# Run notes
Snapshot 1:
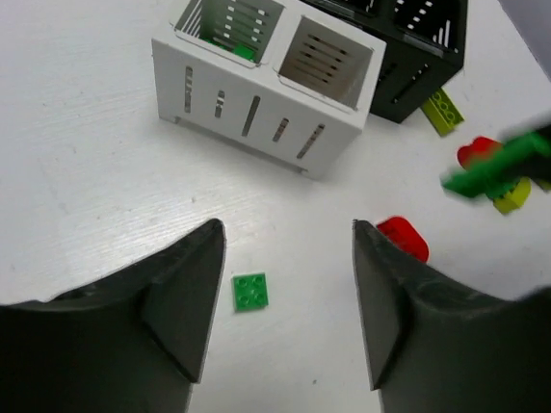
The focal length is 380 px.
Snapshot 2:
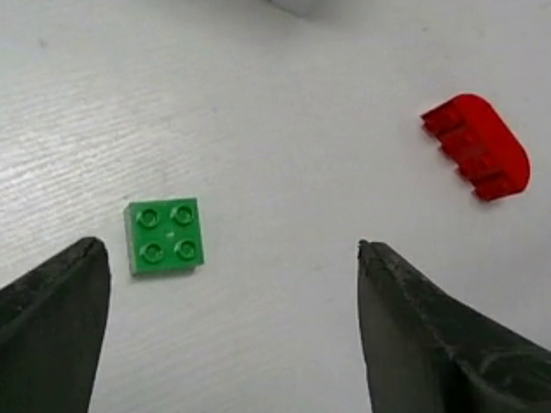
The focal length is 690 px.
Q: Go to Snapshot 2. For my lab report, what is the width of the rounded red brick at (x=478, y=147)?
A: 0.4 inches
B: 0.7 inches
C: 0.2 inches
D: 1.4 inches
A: D
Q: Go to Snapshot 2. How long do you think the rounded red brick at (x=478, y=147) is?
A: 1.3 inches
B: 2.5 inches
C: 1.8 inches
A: B
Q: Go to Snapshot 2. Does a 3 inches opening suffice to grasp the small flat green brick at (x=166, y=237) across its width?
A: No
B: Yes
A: B
